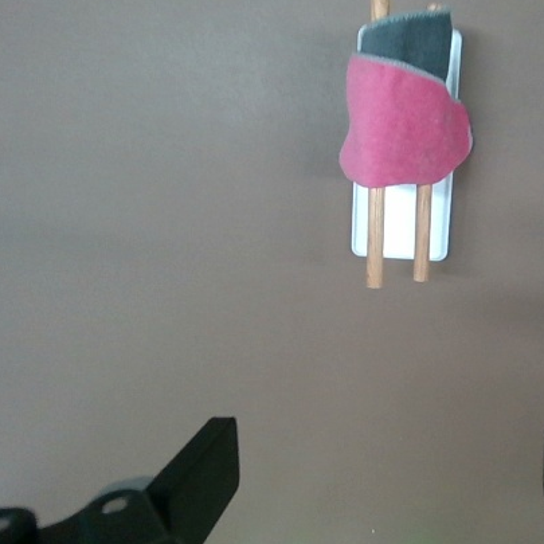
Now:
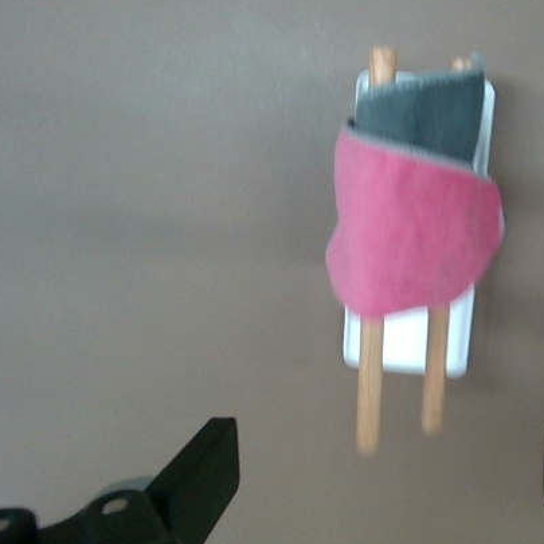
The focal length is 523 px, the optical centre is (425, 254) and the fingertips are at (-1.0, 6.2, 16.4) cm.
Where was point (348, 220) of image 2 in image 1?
[358, 116]
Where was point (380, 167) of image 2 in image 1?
[380, 75]
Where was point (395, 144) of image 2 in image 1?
[390, 60]
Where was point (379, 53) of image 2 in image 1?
out of view
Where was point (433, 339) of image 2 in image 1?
[420, 207]
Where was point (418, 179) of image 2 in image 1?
[406, 84]
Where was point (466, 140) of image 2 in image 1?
[440, 62]
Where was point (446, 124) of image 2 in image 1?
[425, 48]
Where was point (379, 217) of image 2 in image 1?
[380, 111]
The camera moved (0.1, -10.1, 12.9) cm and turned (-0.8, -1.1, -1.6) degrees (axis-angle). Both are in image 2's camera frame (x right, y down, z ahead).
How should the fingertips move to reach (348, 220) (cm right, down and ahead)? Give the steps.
Same point in image 1: (358, 116)
Lens distortion: small
With the camera's turn undone = (358, 116) rotated by (0.8, 1.1, 1.6) degrees = (372, 107)
Shift in y = 107 - 220 = -113 px
Pixels from centre = 107 - 254 = -147 px
Depth = (focal length × move down - pixels from centre × move ahead) / shift = (523 × (-10.1) - (-147) × 12.9) / (-113) = (-5282.3 - (-1896.3)) / (-113) = -3386 / (-113) = 30.0 cm
Right of the camera = (x - centre x) × depth / focal length = (348 - 425) × 30.0 / 523 = -4.4 cm
Down from the camera = (y - centre y) × depth / focal length = (220 - 254) × 30.0 / 523 = -2.0 cm
Offset = (right, down, depth) - fingertips = (-4.4, -2.0, 30.0) - (-1.0, 6.2, 16.4) = (-3.4, -8.2, 13.6) cm
Would the fingertips close on that exact spot? no
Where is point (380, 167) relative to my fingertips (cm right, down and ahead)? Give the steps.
Same point in image 1: (380, 75)
Lens distortion: small
With the camera's turn undone = (380, 75) rotated by (0.8, 1.1, 1.6) degrees = (395, 66)
Shift in y = 66 - 167 = -101 px
Pixels from centre = 66 - 254 = -188 px
Depth = (focal length × move down - pixels from centre × move ahead) / shift = (523 × (-10.1) - (-188) × 12.9) / (-101) = (-5282.3 - (-2425.2)) / (-101) = -2857.1 / (-101) = 28.3 cm
Right of the camera = (x - centre x) × depth / focal length = (380 - 425) × 28.3 / 523 = -2.4 cm
Down from the camera = (y - centre y) × depth / focal length = (167 - 254) × 28.3 / 523 = -4.7 cm
Offset = (right, down, depth) - fingertips = (-2.4, -4.7, 28.3) - (-1.0, 6.2, 16.4) = (-1.4, -10.9, 11.9) cm
Would the fingertips close on that exact spot? no
